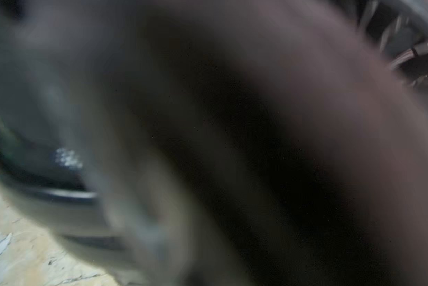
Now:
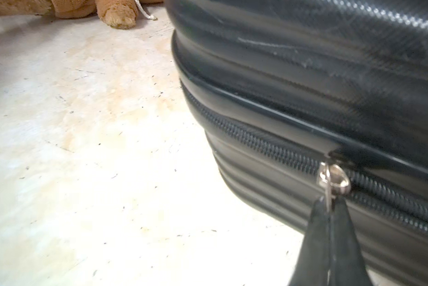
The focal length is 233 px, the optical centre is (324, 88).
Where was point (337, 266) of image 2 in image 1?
moved
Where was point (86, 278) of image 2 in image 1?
out of view
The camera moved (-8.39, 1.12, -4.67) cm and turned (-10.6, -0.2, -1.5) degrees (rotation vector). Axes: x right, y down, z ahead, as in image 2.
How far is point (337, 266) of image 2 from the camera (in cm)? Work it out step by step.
Match in image 1: it moved, so can't triangulate
Depth ≈ 6.4 cm
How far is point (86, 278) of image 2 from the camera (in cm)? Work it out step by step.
Match in image 1: out of view, so can't triangulate
Depth ≈ 15.4 cm
